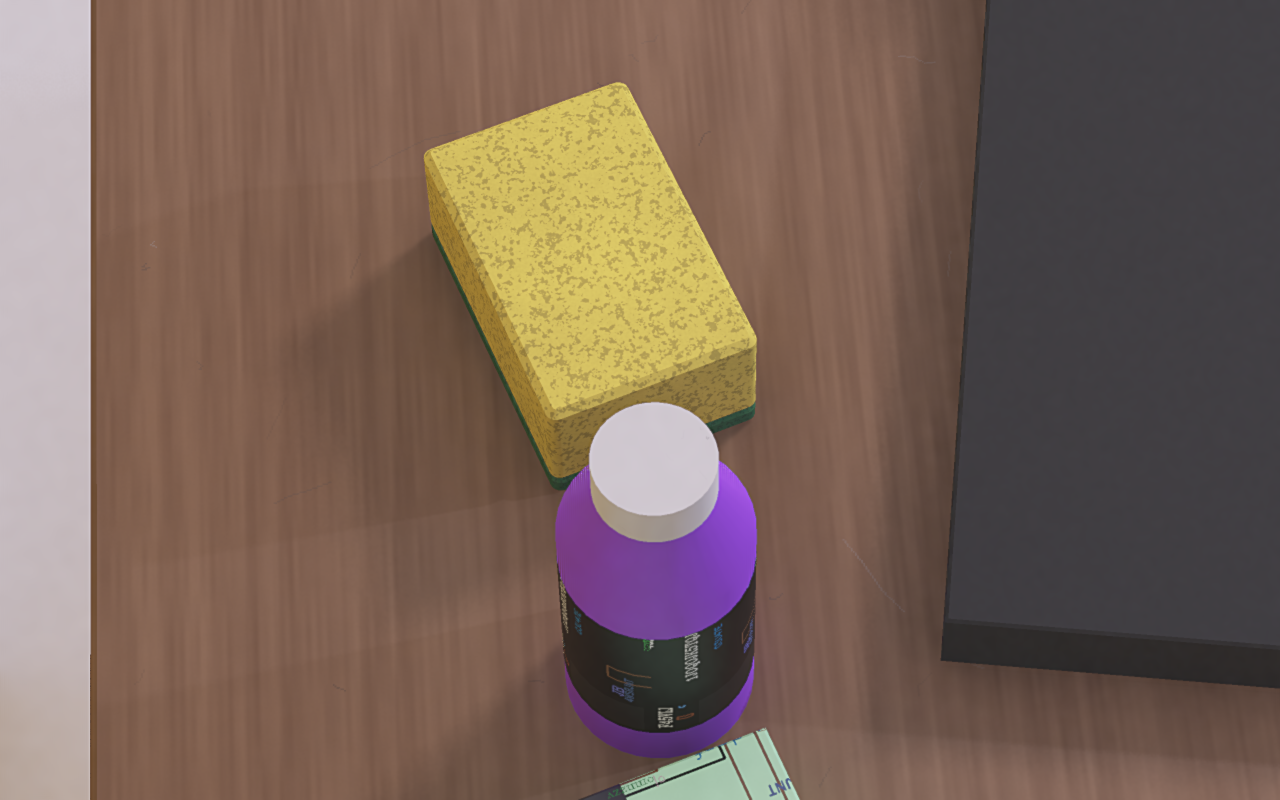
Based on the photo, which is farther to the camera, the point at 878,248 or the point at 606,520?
the point at 878,248

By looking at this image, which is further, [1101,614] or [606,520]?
[1101,614]

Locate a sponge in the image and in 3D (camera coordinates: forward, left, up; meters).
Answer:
[588, 275], at (1.029, 0.013, 0.032)

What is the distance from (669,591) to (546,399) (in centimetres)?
9.6

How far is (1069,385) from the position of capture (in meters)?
1.029

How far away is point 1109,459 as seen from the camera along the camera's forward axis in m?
1.018

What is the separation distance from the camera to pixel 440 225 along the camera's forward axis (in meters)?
1.063

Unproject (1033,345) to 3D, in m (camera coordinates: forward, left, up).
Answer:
(1.035, -0.103, 0.014)

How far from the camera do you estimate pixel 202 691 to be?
3.333 ft

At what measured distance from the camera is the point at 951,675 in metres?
1.015

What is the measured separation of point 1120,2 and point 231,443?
27.1cm

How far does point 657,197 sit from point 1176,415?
0.480 ft

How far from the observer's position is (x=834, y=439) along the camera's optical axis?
41.34 inches

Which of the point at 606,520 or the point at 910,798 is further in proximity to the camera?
the point at 910,798

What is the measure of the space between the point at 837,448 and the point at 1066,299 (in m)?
0.072

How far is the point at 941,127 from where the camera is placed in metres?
1.099

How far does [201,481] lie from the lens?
1047 mm

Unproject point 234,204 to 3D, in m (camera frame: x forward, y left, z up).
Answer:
(1.090, 0.111, 0.054)
